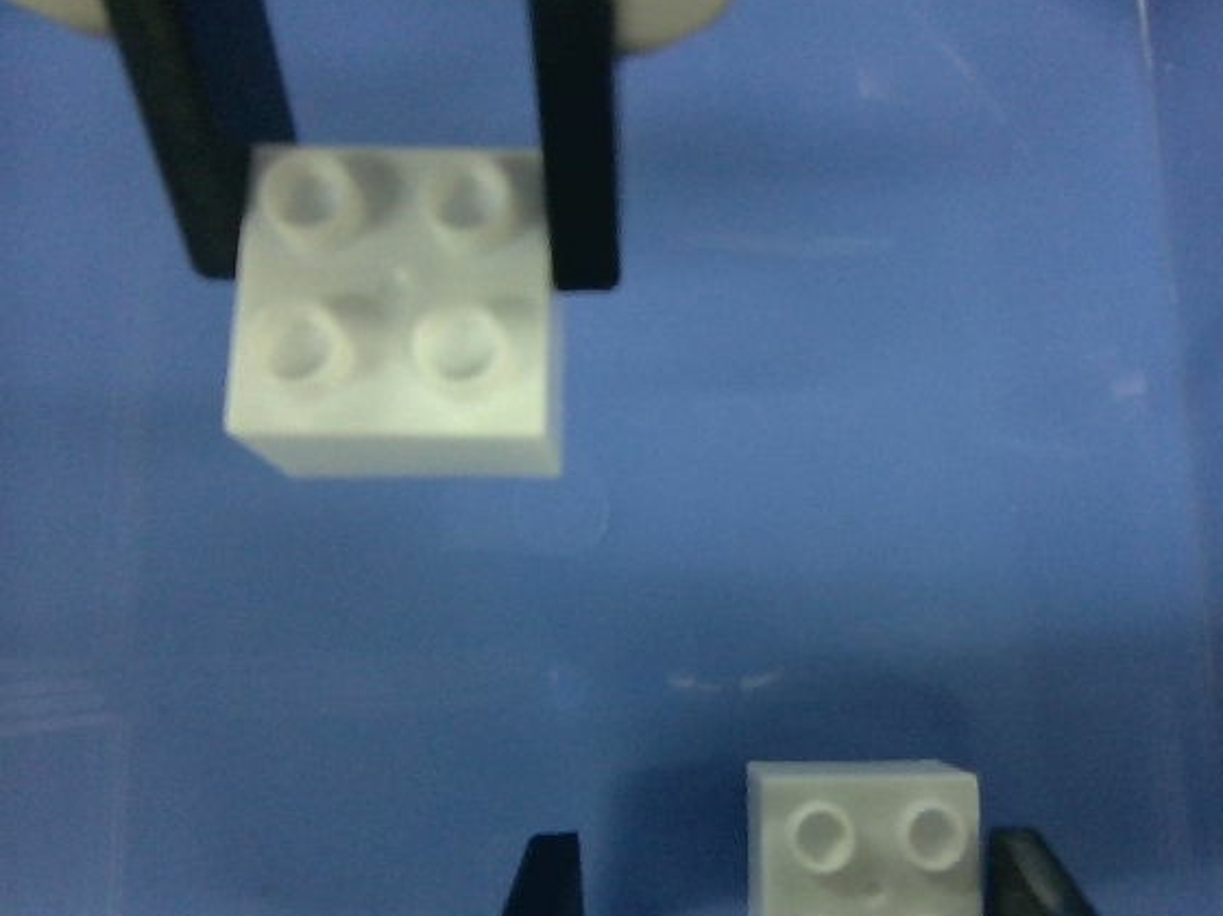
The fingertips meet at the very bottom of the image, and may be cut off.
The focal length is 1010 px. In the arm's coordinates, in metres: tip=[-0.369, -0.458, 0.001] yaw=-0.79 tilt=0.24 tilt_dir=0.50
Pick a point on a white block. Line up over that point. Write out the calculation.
White block: pixel (864, 849)
Going straight down, the gripper lands at: (781, 878)
Error right in the picture ≈ 0.009 m
Error up in the picture ≈ 0.009 m
Picture right, in the arm's axes = (cos(yaw), sin(yaw)) = (cos(-0.79), sin(-0.79)) = (0.704, -0.710)
Picture up, in the arm's axes = (-sin(yaw), cos(yaw)) = (0.710, 0.704)
Move = error right × picture right + error up × picture up = 0.009 × (0.704, -0.710) + 0.009 × (0.710, 0.704) = (0.013, 0.000) m
Target = tip + move = (-0.369, -0.458) + (0.013, 0.000) = (-0.356, -0.458) m
Distance to move = √(0.013² + 0.000²) = 0.013 m
Lined up already (within 0.02 m)? 0.013 < 0.02, so yes
